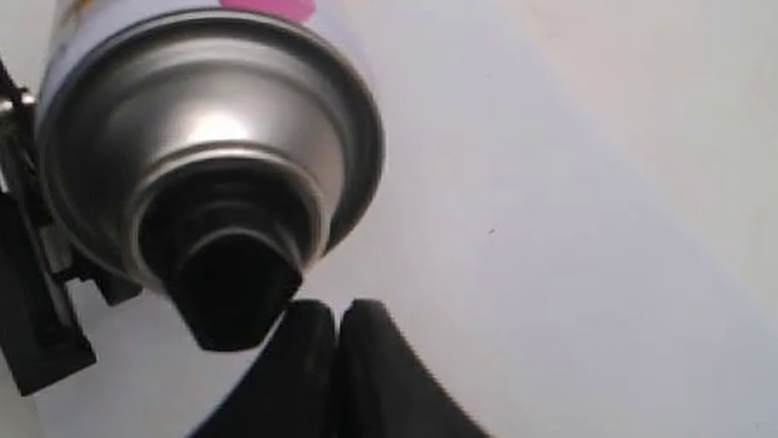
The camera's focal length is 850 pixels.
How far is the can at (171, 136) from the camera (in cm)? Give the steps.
Real size: about 5.7 cm
Opposite edges: (44, 184), (360, 66)
Size in pixels = sqrt((360 - 44)^2 + (184 - 66)^2) = 337 px
Distance from the camera = focal length * real size / size in pixels = 850 * 5.7 / 337 = 14.4 cm
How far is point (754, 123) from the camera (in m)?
0.285
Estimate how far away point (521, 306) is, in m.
0.275
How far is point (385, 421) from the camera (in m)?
0.083
